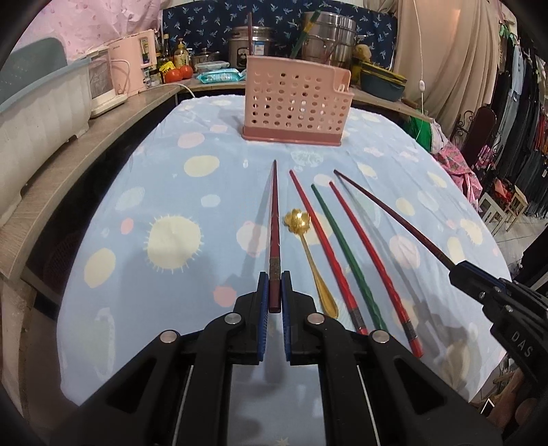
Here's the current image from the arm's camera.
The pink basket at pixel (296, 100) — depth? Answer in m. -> The picture puts the pink basket at pixel (296, 100) at a depth of 0.295 m.
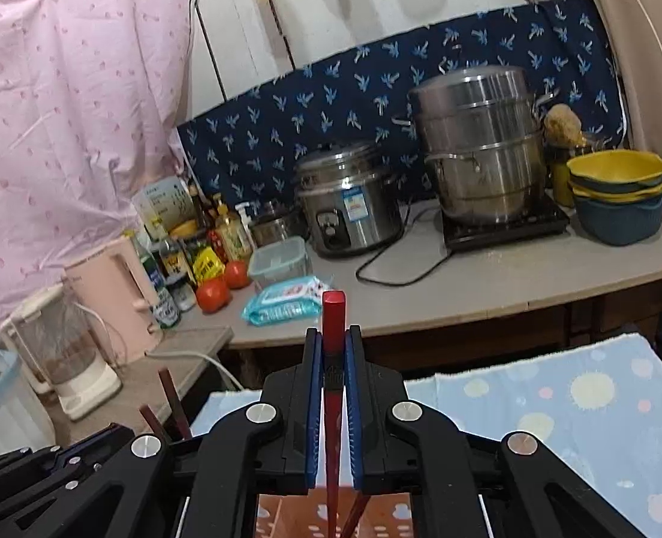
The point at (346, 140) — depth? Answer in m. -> The picture puts the point at (346, 140) at a depth of 1.088 m.
